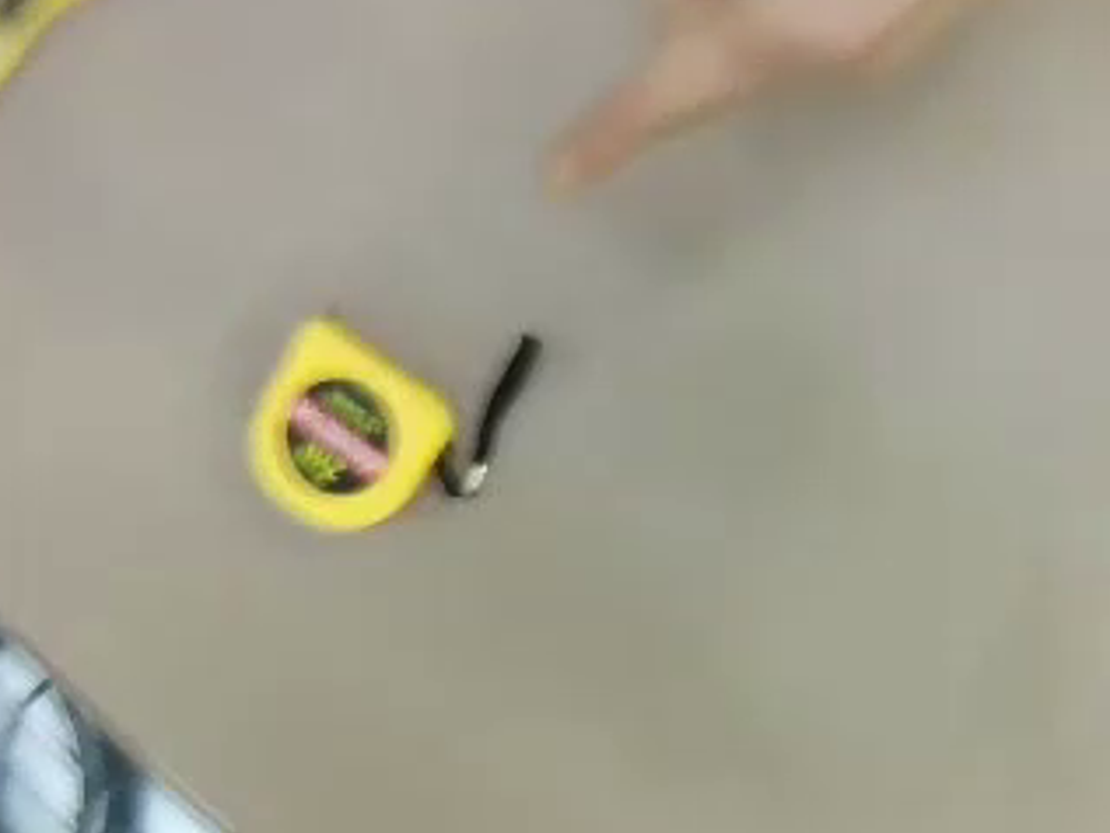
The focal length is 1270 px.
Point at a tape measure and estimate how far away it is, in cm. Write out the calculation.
Position in the image: (344, 432)
Opposite edges: (254, 418), (495, 439)
Apparent size = sqrt((495 - 254)**2 + (439 - 418)**2) = 242 px
Physical size ~ 8.1 cm
Distance from the camera = focal length * physical size / apparent size = 1270 * 8.1 / 242 = 42.5 cm
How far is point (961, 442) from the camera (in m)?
0.421
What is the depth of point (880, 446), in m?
0.421
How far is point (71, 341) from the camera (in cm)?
42.0
